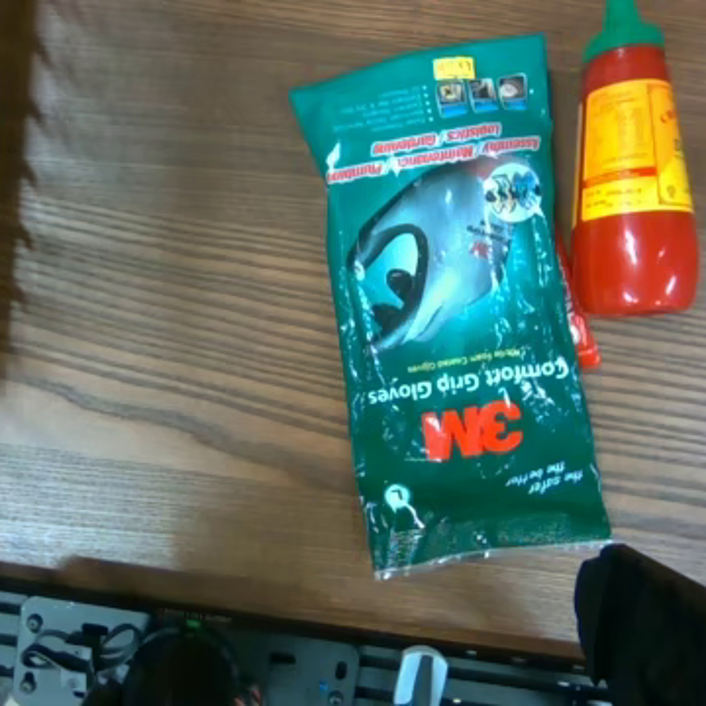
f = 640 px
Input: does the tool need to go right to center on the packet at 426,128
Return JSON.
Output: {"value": true}
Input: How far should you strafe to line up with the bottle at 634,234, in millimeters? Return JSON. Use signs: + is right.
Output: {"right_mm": 176}
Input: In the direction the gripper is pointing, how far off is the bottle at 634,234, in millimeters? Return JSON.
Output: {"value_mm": 247}
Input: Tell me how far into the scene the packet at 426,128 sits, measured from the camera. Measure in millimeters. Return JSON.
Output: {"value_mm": 340}
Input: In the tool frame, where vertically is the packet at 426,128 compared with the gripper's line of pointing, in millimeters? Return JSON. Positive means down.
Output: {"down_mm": -31}
